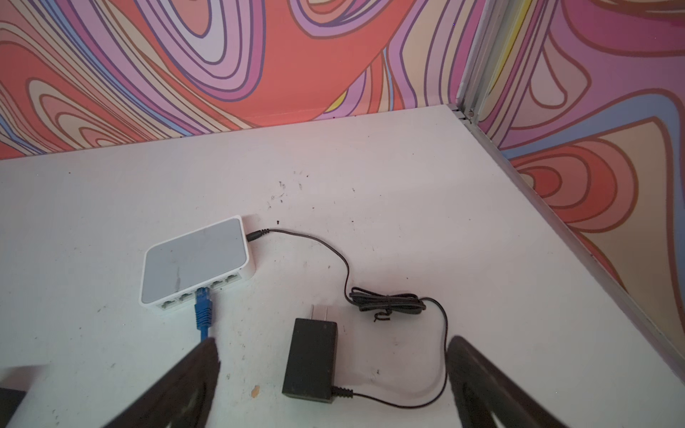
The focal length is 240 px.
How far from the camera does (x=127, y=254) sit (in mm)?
287

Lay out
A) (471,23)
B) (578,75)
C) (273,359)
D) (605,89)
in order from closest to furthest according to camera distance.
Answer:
1. (273,359)
2. (605,89)
3. (578,75)
4. (471,23)

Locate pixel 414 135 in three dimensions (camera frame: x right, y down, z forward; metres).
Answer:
(0.139, -0.119, 0.390)

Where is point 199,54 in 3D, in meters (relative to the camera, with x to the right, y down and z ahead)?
(-0.211, -0.244, 0.393)

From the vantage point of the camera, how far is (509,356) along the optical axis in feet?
0.63

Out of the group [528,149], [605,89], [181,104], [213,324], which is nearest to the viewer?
[213,324]

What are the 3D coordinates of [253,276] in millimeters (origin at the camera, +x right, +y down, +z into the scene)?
(-81, 63, 256)

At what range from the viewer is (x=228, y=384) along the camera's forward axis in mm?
195

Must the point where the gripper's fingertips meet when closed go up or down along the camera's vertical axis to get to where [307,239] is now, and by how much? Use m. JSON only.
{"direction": "up", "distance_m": 0.023}

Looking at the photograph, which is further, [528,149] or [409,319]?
[528,149]

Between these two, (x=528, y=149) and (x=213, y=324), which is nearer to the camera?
(x=213, y=324)

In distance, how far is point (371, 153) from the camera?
14.61 inches

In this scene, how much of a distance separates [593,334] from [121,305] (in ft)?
1.42

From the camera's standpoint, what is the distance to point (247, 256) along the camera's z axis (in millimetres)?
248

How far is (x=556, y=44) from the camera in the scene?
0.30m

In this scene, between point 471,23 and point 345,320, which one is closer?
point 345,320

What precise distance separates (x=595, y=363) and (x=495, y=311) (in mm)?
69

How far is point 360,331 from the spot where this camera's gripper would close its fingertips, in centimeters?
13.0

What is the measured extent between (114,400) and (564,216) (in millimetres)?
518

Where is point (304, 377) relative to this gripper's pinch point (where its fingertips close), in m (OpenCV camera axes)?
(-0.016, 0.060, 0.078)

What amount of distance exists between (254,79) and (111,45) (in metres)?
0.22

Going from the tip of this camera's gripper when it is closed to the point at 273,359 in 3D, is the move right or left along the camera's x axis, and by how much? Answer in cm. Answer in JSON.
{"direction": "left", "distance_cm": 4.6}

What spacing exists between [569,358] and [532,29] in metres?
0.39

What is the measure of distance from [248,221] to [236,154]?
0.14m

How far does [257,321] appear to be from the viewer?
226 mm

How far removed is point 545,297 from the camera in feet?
0.71

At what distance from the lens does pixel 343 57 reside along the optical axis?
41.2 centimetres
